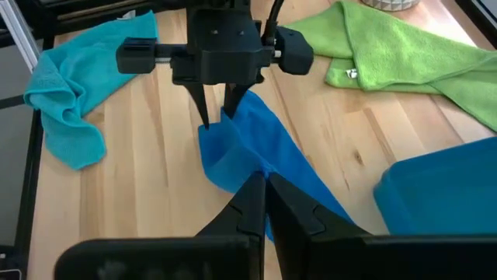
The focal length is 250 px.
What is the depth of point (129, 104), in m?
0.403
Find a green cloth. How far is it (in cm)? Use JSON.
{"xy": [406, 59], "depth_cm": 38.2}
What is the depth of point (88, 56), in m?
0.427
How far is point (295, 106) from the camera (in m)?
0.382
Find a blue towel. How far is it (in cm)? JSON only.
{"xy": [76, 78], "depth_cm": 40.6}
